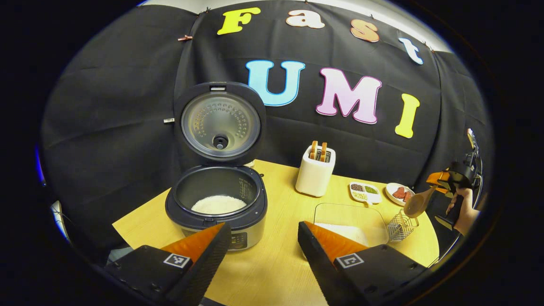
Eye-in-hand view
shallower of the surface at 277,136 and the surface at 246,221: the surface at 246,221
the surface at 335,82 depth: 27in
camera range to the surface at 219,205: 15in
